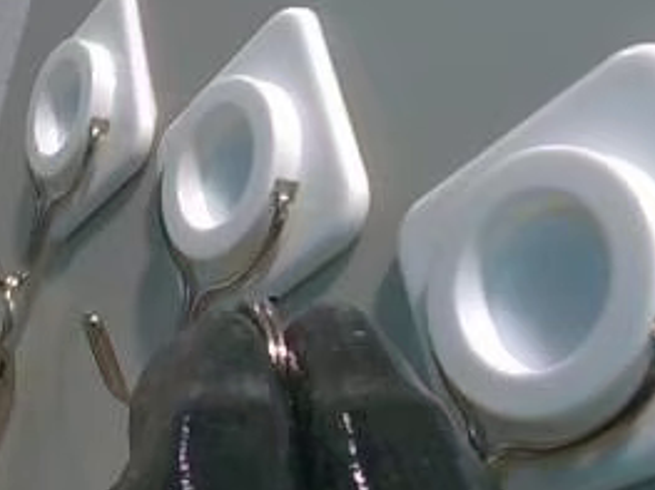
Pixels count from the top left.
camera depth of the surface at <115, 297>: 17.9 cm
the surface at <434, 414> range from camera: 8.7 cm
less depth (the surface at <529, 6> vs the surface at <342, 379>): the surface at <342, 379>
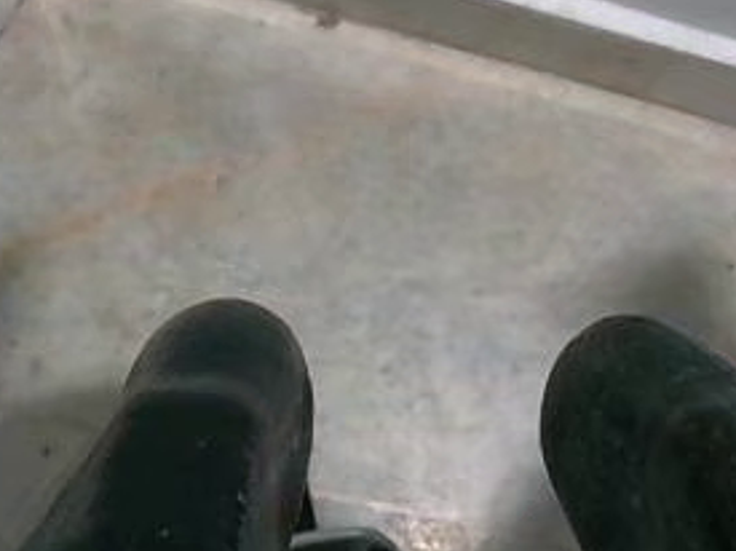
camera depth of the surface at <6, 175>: 65.4 cm
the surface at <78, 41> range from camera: 67.1 cm
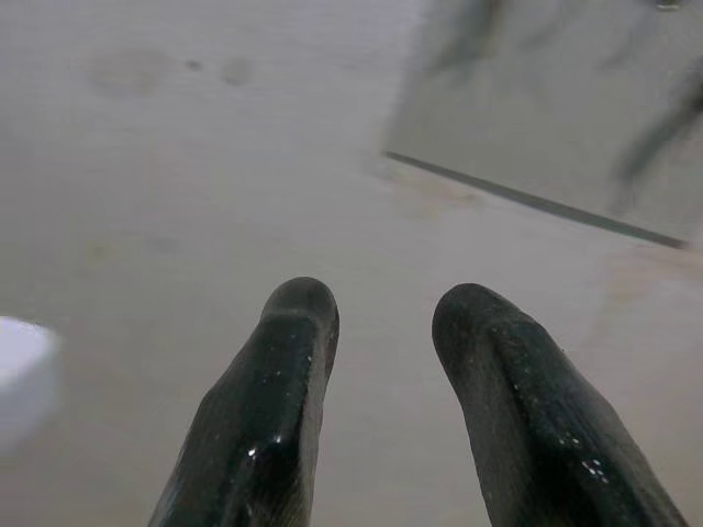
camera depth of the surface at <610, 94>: 37.6 cm
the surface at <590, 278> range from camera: 44.6 cm
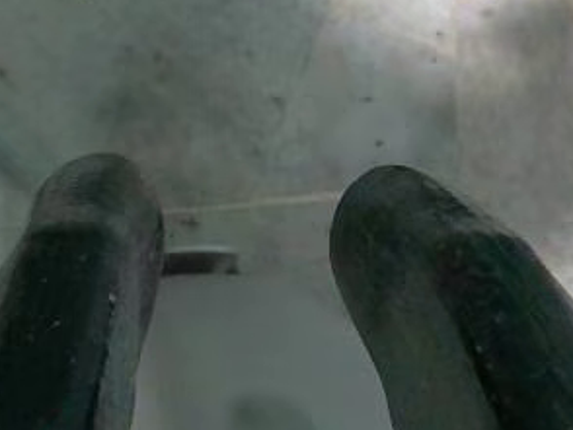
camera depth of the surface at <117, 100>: 61.8 cm
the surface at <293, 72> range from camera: 65.9 cm
